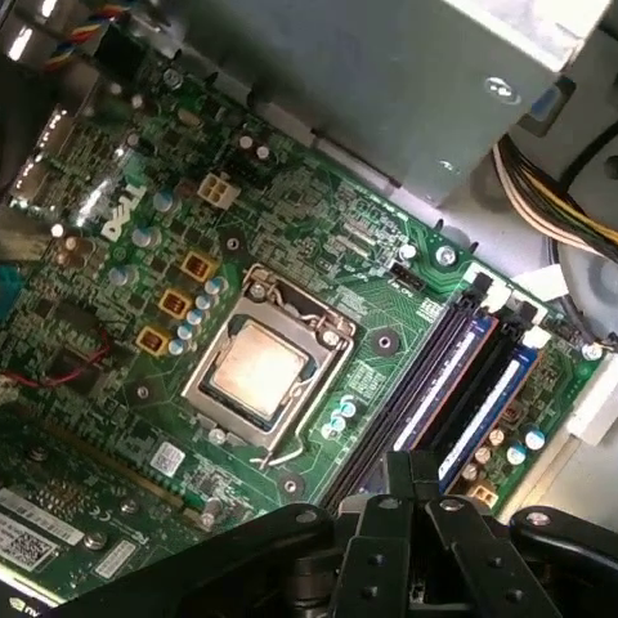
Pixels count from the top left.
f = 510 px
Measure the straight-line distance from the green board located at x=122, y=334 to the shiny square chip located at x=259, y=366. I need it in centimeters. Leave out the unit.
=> 6.1
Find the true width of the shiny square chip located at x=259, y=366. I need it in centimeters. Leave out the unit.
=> 3.0
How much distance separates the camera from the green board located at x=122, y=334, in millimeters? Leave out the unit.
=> 215
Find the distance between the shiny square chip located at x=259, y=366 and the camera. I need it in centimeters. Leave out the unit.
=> 20.9
